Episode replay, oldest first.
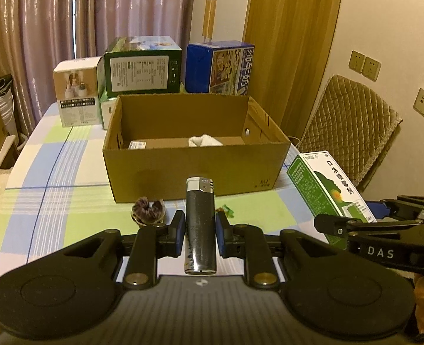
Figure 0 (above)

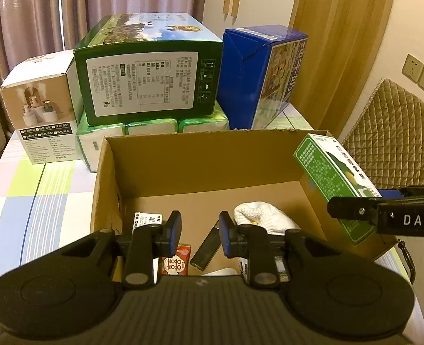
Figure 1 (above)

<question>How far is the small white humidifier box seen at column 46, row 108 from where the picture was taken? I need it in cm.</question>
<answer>28</answer>
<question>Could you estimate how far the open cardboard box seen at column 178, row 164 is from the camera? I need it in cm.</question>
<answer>31</answer>
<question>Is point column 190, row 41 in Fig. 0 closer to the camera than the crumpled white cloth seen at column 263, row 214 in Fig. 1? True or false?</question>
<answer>false</answer>
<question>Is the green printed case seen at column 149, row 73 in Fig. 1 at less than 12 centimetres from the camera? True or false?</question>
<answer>false</answer>
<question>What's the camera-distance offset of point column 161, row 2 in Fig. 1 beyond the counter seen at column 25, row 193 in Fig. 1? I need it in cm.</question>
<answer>39</answer>
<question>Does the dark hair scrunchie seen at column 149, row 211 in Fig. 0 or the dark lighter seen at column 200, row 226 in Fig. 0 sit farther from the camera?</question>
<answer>dark hair scrunchie</answer>
